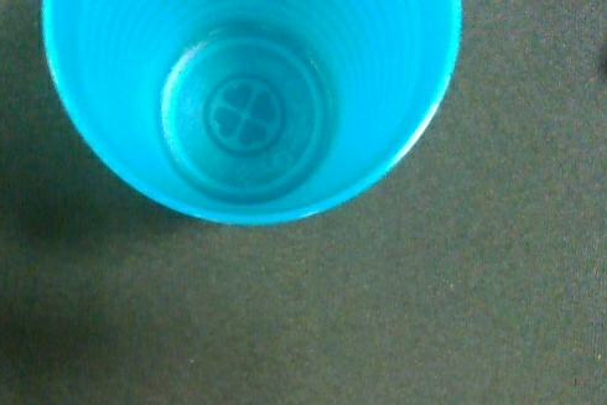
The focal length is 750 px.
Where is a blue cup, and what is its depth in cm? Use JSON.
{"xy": [249, 112], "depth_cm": 22.0}
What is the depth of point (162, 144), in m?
0.216
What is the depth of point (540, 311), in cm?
22.3
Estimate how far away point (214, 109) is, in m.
0.220
